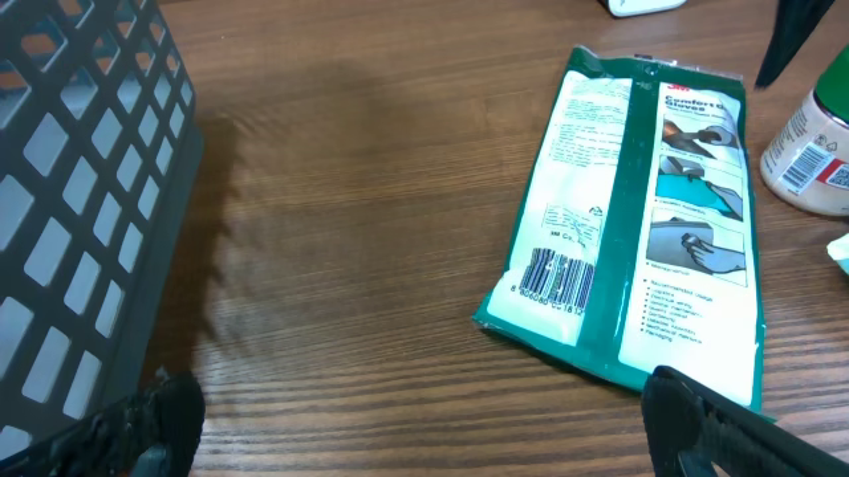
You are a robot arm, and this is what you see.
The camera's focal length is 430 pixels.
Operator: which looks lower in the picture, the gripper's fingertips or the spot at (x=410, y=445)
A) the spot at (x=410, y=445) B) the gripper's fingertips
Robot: A) the spot at (x=410, y=445)
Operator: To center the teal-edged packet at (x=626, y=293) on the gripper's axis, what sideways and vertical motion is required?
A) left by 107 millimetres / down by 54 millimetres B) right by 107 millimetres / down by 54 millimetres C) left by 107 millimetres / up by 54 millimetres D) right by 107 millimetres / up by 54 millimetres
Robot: B) right by 107 millimetres / down by 54 millimetres
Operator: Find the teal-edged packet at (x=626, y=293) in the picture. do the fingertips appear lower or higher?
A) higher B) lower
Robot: B) lower
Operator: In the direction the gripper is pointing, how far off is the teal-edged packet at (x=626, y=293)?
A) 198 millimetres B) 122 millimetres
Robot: B) 122 millimetres
